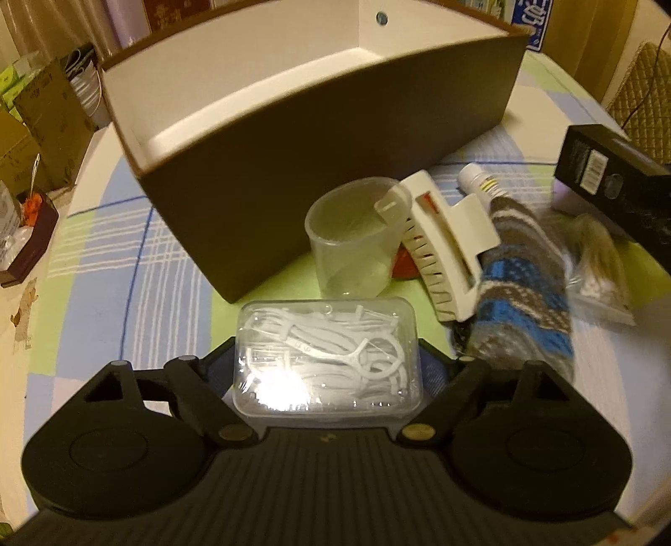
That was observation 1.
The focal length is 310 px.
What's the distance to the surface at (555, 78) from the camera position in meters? 0.371
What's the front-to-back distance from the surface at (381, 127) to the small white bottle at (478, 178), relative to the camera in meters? 0.051
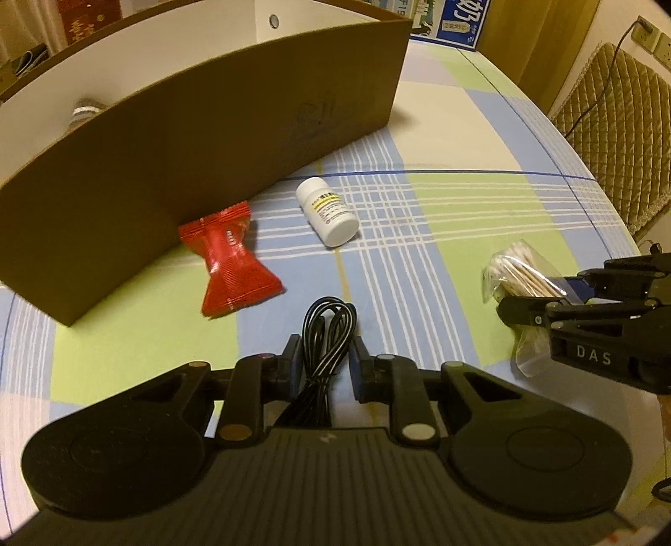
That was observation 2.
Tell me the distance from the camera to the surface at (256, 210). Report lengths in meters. 0.228
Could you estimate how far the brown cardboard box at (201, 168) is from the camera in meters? 0.174
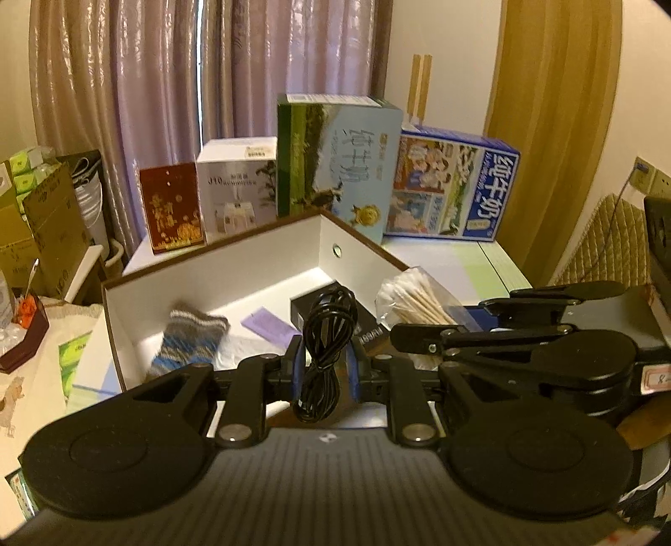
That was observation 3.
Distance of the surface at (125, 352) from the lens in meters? 0.295
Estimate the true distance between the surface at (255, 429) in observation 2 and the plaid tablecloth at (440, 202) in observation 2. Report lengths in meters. 0.234
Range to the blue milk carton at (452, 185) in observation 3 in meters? 0.579
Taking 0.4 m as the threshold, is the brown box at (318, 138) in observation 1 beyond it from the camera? No
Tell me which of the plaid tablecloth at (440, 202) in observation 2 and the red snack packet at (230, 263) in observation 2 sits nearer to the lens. red snack packet
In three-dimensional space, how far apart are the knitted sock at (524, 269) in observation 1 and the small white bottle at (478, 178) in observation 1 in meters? 0.098
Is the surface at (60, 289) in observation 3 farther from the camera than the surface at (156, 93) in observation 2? Yes
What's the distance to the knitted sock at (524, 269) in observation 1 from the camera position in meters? 0.150
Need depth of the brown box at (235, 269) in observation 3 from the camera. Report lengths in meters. 0.434
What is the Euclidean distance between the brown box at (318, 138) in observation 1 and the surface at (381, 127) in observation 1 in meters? 0.047
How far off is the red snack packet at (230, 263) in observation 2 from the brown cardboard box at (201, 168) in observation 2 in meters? 0.062
